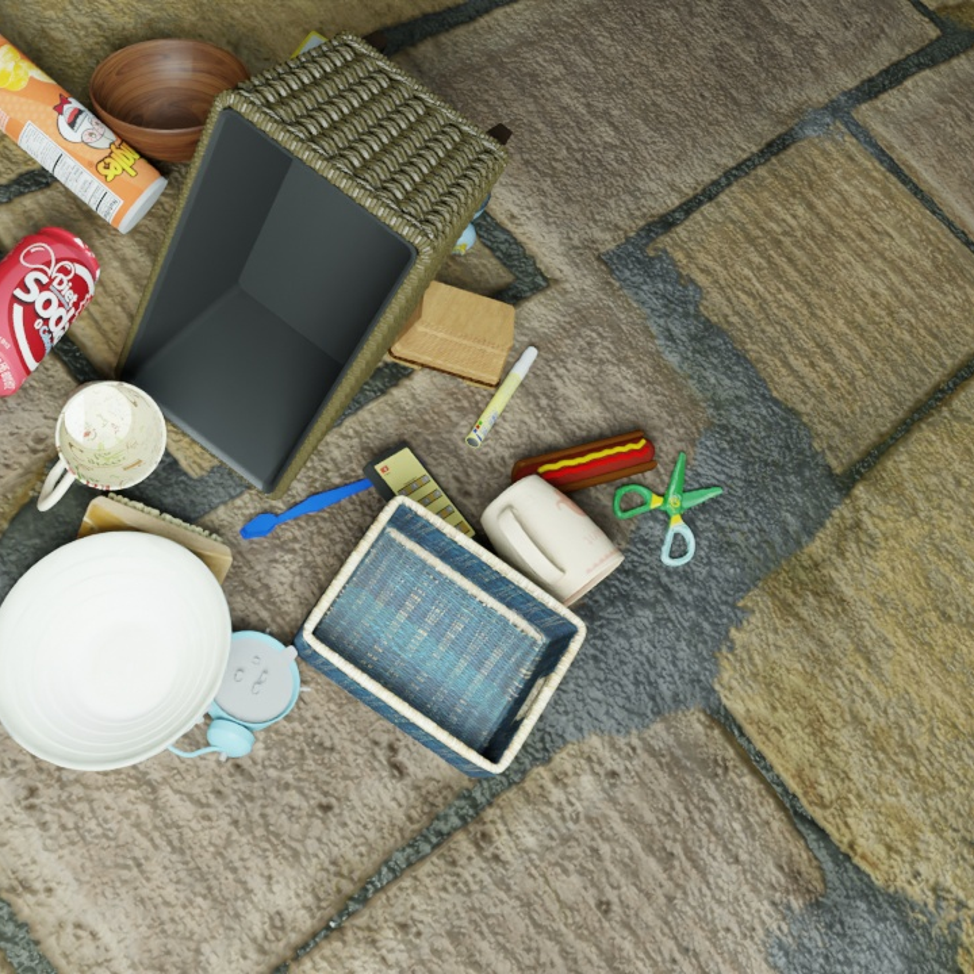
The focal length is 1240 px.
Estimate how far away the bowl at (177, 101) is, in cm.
114.5
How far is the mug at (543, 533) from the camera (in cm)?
104.3
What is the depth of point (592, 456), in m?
1.114
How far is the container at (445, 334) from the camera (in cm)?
114.3
